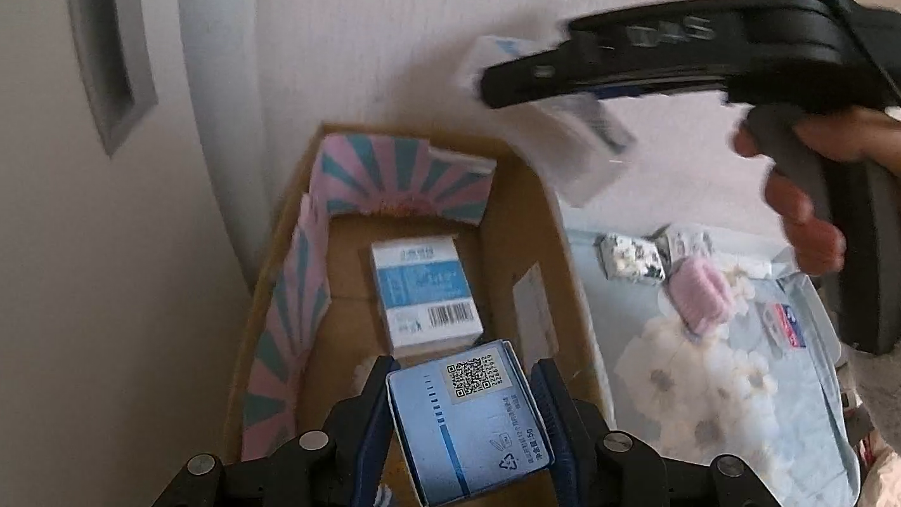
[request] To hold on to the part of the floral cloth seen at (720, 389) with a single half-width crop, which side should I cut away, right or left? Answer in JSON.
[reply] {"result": "left"}
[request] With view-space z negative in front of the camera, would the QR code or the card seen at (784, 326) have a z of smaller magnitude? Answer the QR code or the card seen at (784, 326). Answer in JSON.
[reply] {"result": "the QR code"}
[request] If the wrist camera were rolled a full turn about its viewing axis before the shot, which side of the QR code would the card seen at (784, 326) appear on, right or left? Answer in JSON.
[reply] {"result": "right"}
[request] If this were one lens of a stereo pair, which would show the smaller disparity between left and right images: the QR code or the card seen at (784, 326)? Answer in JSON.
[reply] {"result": "the card"}
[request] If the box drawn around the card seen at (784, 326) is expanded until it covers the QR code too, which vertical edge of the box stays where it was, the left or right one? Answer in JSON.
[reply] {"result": "right"}
